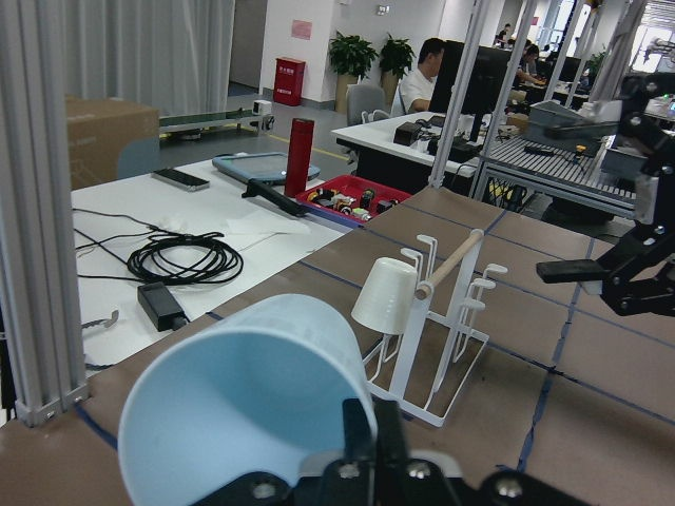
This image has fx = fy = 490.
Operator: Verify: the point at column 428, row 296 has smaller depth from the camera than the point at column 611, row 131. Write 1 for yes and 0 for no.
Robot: 0
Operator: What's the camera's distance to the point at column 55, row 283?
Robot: 46.6 cm
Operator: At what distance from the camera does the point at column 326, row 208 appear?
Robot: 132.5 cm
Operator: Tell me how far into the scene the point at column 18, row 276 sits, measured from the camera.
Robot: 43.1 cm
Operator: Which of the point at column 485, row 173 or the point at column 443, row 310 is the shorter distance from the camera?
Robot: the point at column 443, row 310
